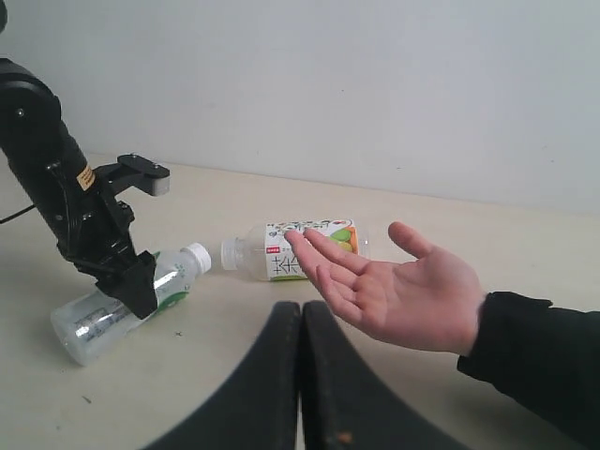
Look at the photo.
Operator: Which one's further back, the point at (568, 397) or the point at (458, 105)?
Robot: Comparing the point at (458, 105) and the point at (568, 397), the more distant object is the point at (458, 105).
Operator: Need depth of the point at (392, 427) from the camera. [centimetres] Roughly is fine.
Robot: In this image, the depth of the point at (392, 427) is roughly 7 cm.
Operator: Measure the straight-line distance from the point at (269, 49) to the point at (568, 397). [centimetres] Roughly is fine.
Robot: Between the point at (269, 49) and the point at (568, 397), the distance is 60 cm.
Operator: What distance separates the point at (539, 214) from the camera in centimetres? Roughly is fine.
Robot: The camera is separated from the point at (539, 214) by 70 cm.
